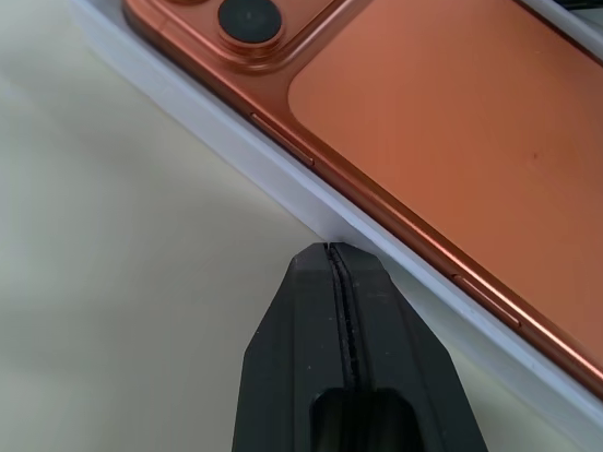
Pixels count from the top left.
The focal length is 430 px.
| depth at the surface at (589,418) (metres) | 0.085 |
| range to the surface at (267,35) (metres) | 0.088 |
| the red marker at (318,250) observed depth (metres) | Not in frame. |
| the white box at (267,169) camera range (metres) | 0.093 |
